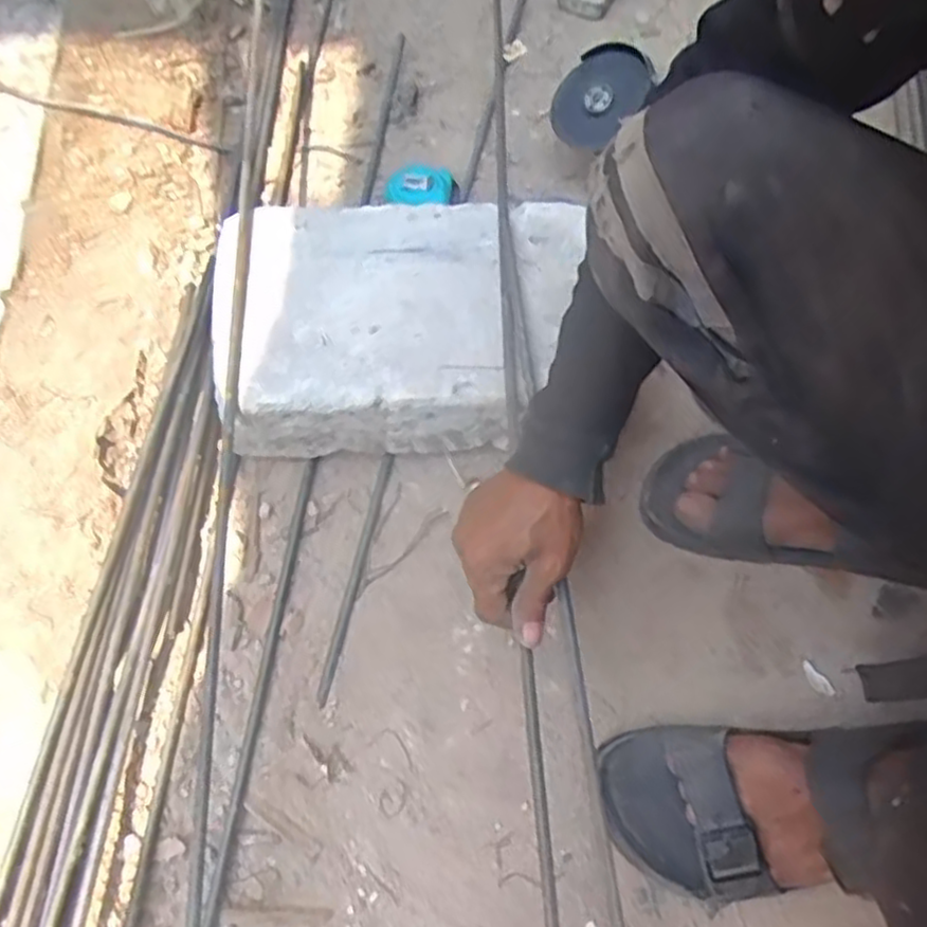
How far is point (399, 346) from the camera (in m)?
0.604
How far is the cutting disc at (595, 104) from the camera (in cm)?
74.9
